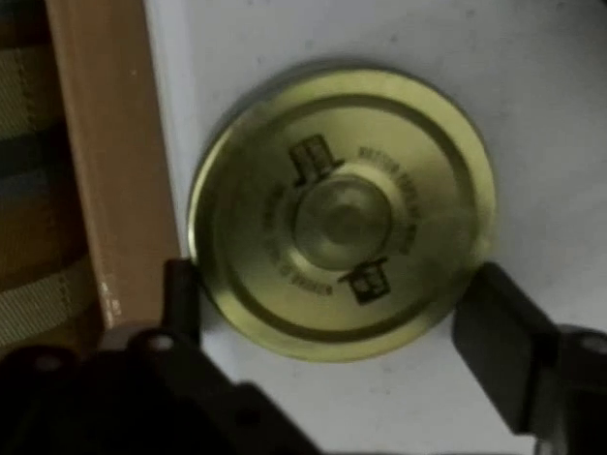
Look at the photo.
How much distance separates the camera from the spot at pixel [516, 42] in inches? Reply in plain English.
Its depth is about 6.1 inches.
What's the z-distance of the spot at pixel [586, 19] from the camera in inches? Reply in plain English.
Approximately 6.2 inches.
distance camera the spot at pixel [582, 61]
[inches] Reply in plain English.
Estimated at 6.3 inches.
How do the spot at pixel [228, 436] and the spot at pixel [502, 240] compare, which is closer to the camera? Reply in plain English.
That would be the spot at pixel [228, 436].
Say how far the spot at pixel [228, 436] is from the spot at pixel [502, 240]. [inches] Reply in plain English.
It's about 4.0 inches.
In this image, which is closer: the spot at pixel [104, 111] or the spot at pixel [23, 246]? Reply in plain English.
Looks like the spot at pixel [104, 111].
